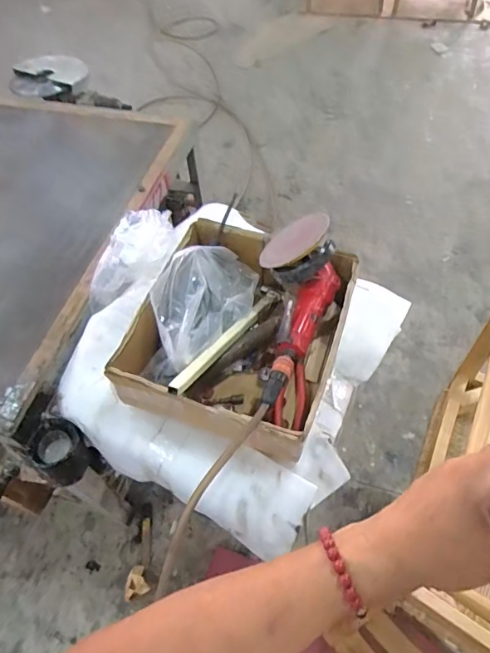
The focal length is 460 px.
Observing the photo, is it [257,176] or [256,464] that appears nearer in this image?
[256,464]

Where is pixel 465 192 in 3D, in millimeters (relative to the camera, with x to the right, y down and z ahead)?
(939, -571, 1977)

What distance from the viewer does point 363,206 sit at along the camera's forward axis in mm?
2011

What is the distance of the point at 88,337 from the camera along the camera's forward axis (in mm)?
816

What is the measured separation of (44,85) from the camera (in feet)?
4.399

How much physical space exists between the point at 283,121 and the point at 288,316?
1929 mm

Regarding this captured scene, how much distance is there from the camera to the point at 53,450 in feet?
2.617

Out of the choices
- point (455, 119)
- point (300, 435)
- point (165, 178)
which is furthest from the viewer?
point (455, 119)

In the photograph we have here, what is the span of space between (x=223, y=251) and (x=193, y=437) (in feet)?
0.980

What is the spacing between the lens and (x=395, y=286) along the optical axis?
1746mm

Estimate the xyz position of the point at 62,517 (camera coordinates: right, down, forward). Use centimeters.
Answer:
(-51.7, 54.3, 131.6)

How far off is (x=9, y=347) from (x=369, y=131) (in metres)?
2.026

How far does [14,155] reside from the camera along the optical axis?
1184 millimetres

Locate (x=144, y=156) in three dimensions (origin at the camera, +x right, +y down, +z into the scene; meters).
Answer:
(-0.256, -0.435, 1.189)

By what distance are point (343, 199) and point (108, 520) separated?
5.109ft

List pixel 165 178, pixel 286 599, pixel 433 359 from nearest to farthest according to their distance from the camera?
pixel 286 599 → pixel 165 178 → pixel 433 359

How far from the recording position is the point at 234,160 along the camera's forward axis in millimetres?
2184

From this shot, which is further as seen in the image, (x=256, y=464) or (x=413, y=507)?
(x=256, y=464)

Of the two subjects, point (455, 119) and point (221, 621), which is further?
point (455, 119)

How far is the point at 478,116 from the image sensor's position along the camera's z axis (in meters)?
2.252

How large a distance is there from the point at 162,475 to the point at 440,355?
46.75 inches

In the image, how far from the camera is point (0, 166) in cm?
116.4

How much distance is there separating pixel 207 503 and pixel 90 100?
1.166m
